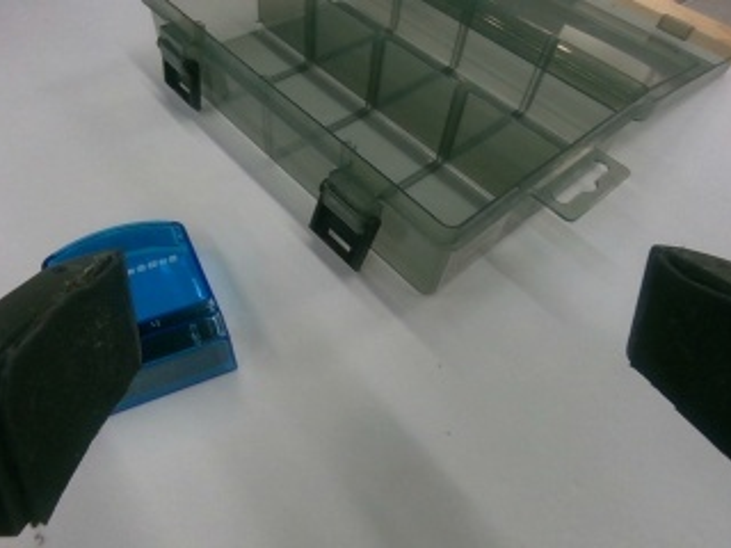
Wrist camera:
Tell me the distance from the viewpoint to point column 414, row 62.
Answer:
About 217 millimetres.
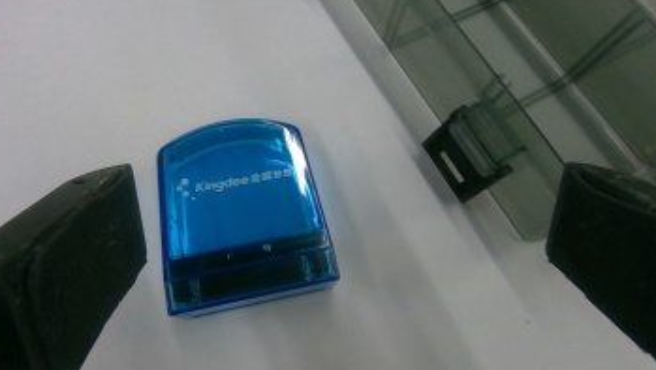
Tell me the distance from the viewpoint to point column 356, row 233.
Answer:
About 143 millimetres.
